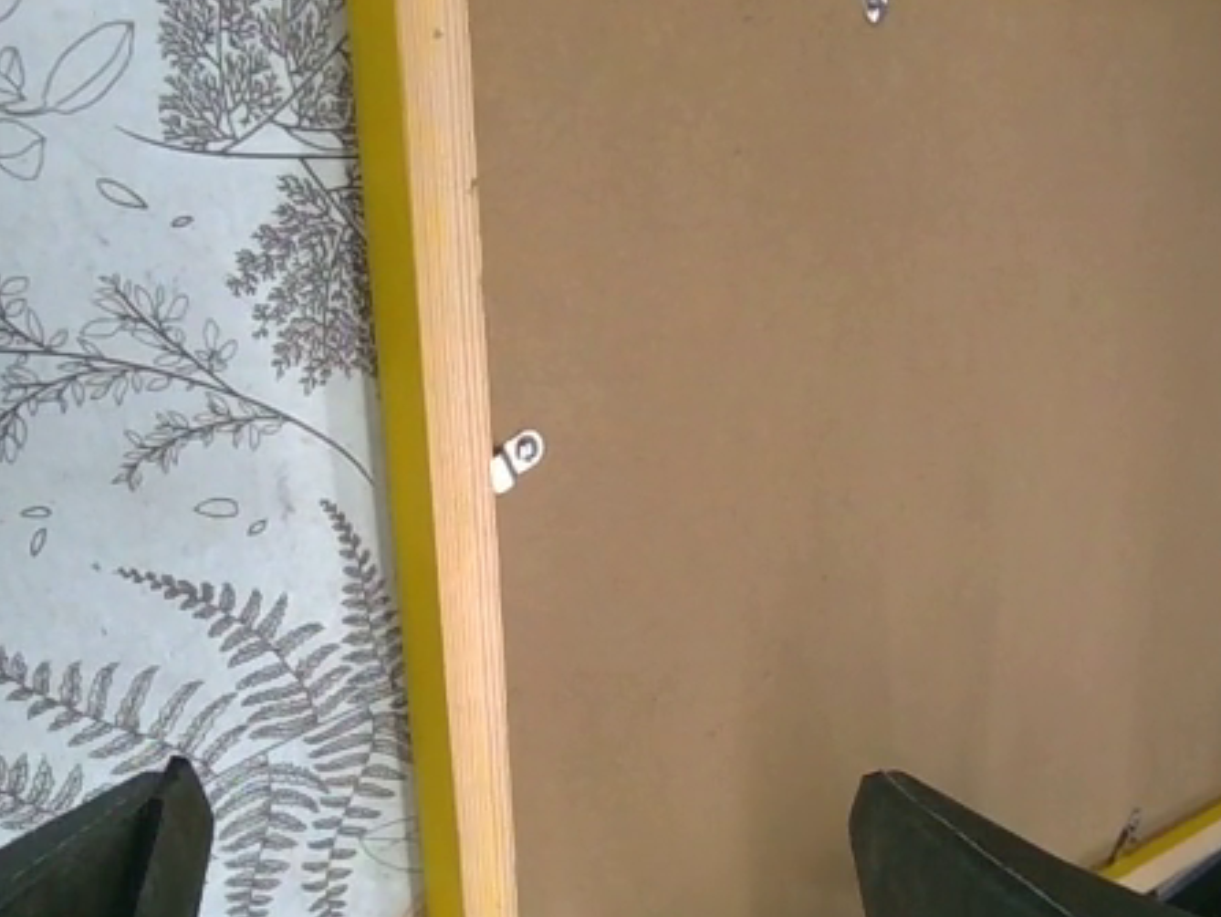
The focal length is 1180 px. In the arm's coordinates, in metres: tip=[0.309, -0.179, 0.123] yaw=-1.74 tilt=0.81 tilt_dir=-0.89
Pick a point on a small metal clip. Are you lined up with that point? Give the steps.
Small metal clip: pixel (518, 453)
Where the gripper would land if it went straight down: (219, 593)
Gap right in the picture ~ 0.070 m
Gap up in the picture ~ 0.023 m
Picture right, in the arm's axes = (cos(yaw), sin(yaw)) = (cos(-1.74), sin(-1.74)) = (-0.168, -0.986)
Picture up, in the arm's axes = (-sin(yaw), cos(yaw)) = (0.986, -0.168)
Move = gap right * picture right + gap up * picture up = 0.070 * (-0.168, -0.986) + 0.023 * (0.986, -0.168) = (0.011, -0.073) m
Target = tip + move = (0.309, -0.179) + (0.011, -0.073) = (0.320, -0.252) m
Distance to move = sqrt(0.011**2 + (-0.073)**2) = 0.074 m
Lined up (within 0.02 m)? 0.074 >= 0.02, so no
